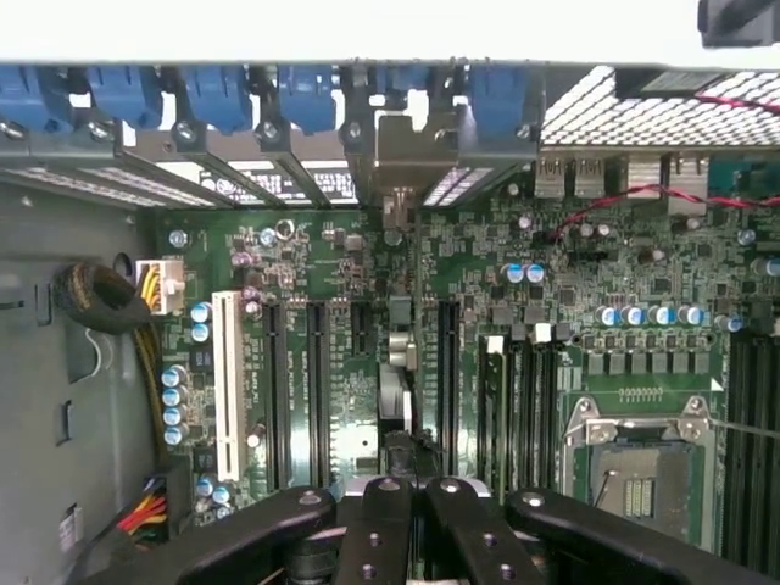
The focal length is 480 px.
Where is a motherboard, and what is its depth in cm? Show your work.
Pixel: (558, 347)
Edges: (162, 333), (729, 363)
Size in the image = √((729 - 162)² + (363 - 333)²) = 568 px
Real size ≈ 27.4 cm
Distance from the camera = focal length × real size / size in the image = 480 × 27.4 / 568 = 23.2 cm
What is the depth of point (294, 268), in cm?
22.5
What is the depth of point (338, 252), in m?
0.225
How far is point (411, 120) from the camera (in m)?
0.115
